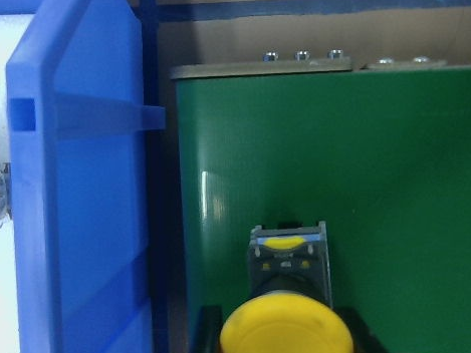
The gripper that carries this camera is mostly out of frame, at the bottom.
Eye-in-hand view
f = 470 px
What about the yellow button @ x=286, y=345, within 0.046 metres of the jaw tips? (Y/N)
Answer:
Y
